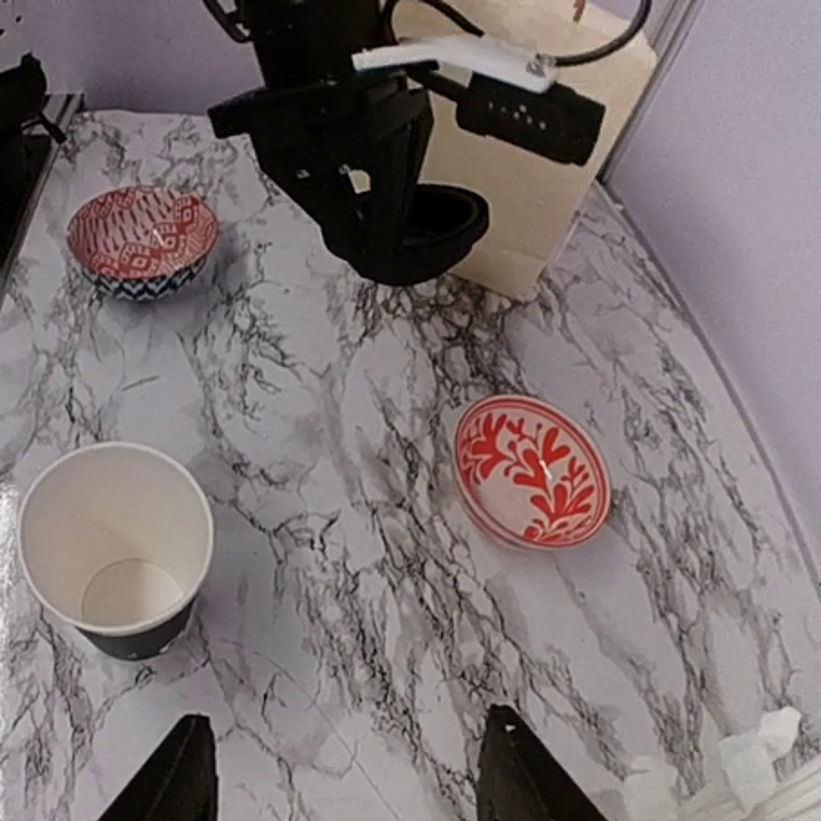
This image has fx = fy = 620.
* **the cup @ (x=116, y=532) L/R of the jaws:** left
* **the cup @ (x=116, y=532) forward separation from the fingertips along the tool axis:** 207 mm
